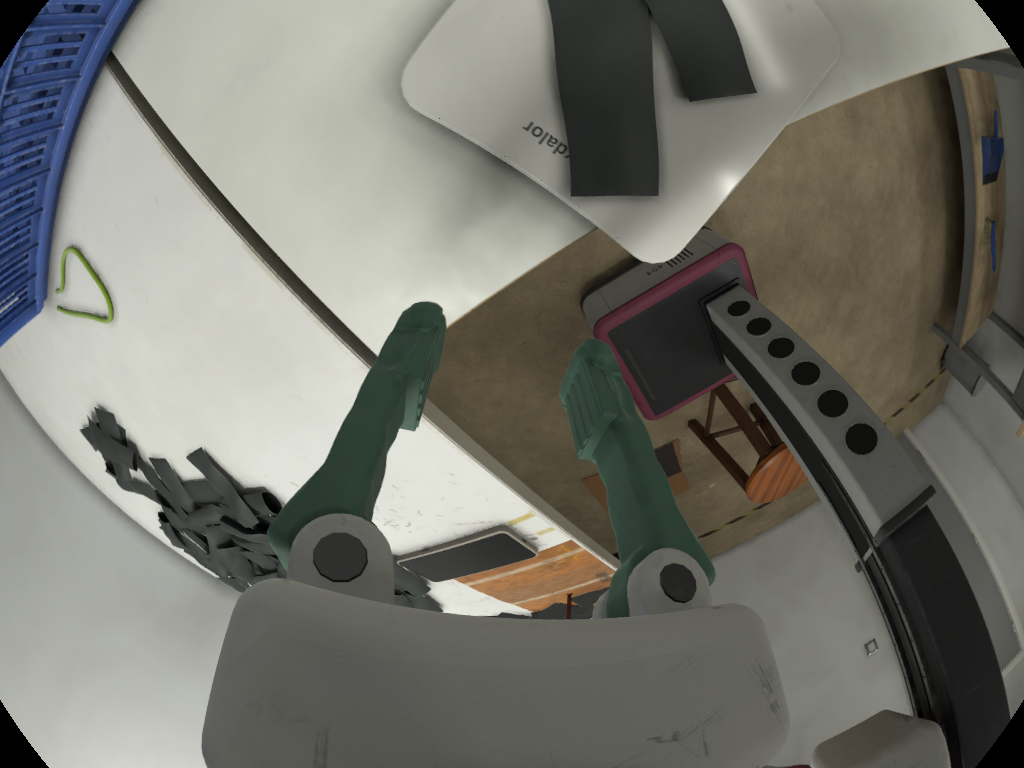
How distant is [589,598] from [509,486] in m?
0.345

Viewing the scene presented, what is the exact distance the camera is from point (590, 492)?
1.563 m

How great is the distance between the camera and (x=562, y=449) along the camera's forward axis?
138.0 centimetres

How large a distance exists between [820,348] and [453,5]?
1656 mm

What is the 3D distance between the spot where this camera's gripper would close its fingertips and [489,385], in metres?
1.052

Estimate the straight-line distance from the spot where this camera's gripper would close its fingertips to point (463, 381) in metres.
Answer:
1.049

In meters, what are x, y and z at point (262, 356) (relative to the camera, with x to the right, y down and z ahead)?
(-0.185, -0.020, 0.225)

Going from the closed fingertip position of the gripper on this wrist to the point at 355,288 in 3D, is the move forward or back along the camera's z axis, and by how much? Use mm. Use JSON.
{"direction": "forward", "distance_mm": 65}

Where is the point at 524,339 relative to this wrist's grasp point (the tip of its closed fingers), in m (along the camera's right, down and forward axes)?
(0.040, -0.123, 0.950)

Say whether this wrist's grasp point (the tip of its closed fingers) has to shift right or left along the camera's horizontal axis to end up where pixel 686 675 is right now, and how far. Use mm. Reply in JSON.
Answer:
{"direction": "right", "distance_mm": 27}

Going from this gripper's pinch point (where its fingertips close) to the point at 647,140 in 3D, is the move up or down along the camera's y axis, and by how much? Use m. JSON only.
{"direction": "up", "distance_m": 0.101}

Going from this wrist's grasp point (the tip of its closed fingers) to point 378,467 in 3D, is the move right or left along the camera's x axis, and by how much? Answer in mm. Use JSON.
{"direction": "left", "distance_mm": 28}

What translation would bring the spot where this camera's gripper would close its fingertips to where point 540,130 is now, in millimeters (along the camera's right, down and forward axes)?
(15, -106, 2)

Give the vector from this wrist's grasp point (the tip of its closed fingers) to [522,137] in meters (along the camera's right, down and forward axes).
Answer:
(0.007, -0.102, 0.004)

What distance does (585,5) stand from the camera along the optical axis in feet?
0.310

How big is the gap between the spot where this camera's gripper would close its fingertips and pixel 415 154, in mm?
120

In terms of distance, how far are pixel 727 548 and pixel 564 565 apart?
2479 mm

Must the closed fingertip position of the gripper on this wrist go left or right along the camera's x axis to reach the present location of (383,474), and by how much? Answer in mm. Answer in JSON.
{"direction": "left", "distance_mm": 30}

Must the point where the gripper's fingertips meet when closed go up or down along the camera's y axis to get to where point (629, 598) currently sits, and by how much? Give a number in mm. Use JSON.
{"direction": "down", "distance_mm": 54}

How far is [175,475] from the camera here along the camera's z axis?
315mm
